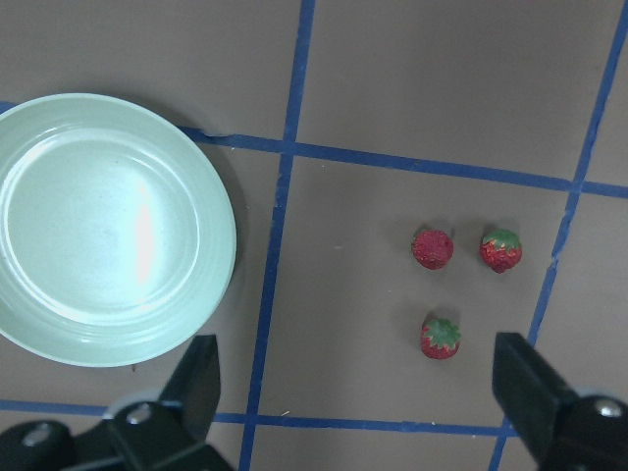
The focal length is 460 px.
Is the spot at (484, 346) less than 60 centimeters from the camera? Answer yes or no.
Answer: yes
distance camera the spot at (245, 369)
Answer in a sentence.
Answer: The distance between the lens and the spot at (245, 369) is 38.7 centimeters.
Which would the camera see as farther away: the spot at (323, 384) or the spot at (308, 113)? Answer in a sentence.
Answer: Of the spot at (323, 384) and the spot at (308, 113), the one sitting further away is the spot at (323, 384).
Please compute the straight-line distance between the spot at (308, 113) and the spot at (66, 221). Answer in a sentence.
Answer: The distance from the spot at (308, 113) to the spot at (66, 221) is 19.3 centimeters.
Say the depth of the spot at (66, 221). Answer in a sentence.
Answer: Looking through the camera, the spot at (66, 221) is about 33.2 centimeters away.
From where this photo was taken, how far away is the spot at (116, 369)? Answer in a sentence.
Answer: In camera coordinates, the spot at (116, 369) has a depth of 37.4 centimeters.
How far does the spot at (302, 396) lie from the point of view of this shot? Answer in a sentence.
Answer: The spot at (302, 396) sits 40.1 centimeters from the camera.
